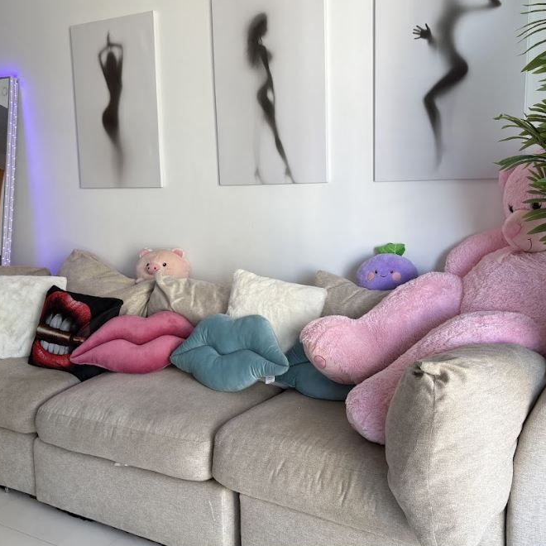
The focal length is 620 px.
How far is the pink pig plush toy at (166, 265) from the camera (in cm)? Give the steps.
Edges: (136, 264), (189, 262)
Physical size: about 26.1 cm
Size in the image = sqrt((189 - 136)^2 + (264 - 262)^2) = 53 px
Distance from the camera = focal length * physical size / size in the image = 620 * 26.1 / 53 = 305.3 cm
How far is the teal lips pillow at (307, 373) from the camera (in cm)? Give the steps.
Edges: (286, 352), (344, 400)
Physical size: about 27.0 cm
Size in the image = sqrt((344 - 286)^2 + (400 - 352)^2) = 75 px
Distance from the camera = focal length * physical size / size in the image = 620 * 27.0 / 75 = 223.2 cm
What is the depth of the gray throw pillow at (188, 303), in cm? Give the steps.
Edges: (150, 294), (227, 306)
Physical size: about 34.4 cm
Size in the image = sqrt((227 - 150)^2 + (306 - 294)^2) = 78 px
Distance from the camera = focal length * physical size / size in the image = 620 * 34.4 / 78 = 273.4 cm
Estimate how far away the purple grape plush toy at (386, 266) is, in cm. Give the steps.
Edges: (355, 273), (418, 273)
Physical size: about 24.9 cm
Size in the image = 418 - 355 = 63 px
Distance from the camera = focal length * physical size / size in the image = 620 * 24.9 / 63 = 245.0 cm
